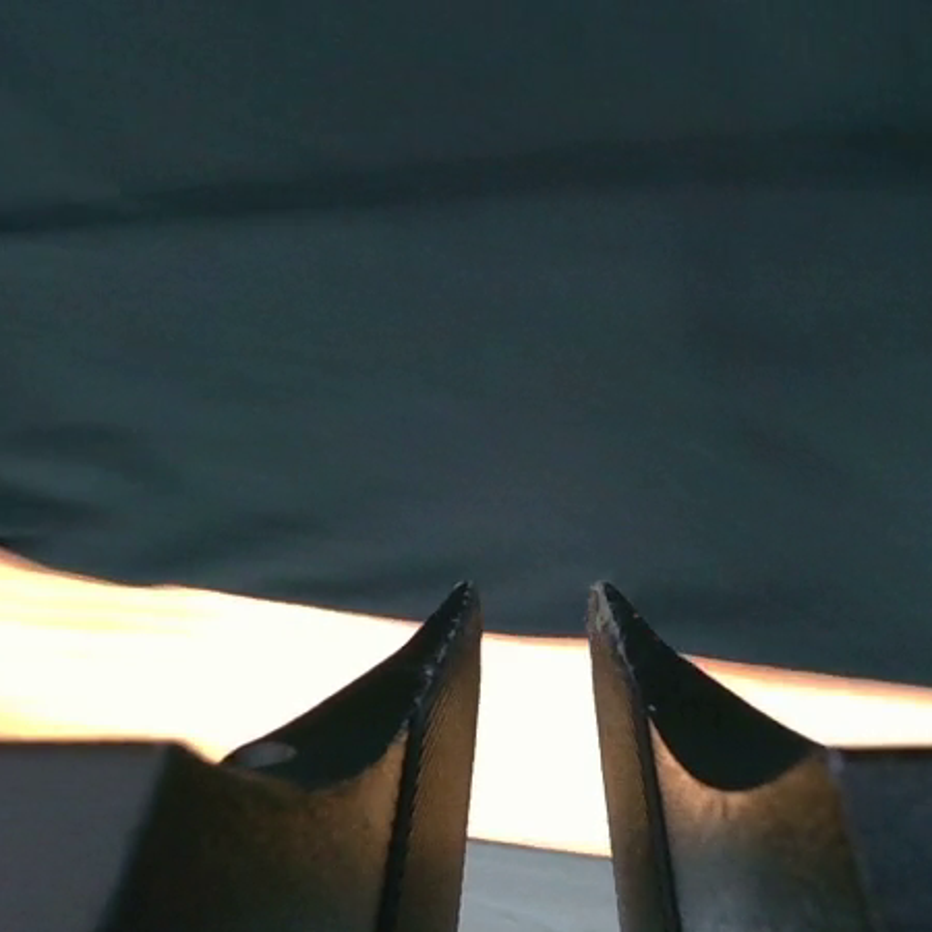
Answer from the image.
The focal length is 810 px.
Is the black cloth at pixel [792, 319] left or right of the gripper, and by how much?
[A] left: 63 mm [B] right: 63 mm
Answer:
B
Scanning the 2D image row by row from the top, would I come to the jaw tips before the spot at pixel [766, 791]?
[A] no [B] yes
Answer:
B
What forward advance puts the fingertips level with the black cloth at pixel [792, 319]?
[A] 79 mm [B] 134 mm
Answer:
A
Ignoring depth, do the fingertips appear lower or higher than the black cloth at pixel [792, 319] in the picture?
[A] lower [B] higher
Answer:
A
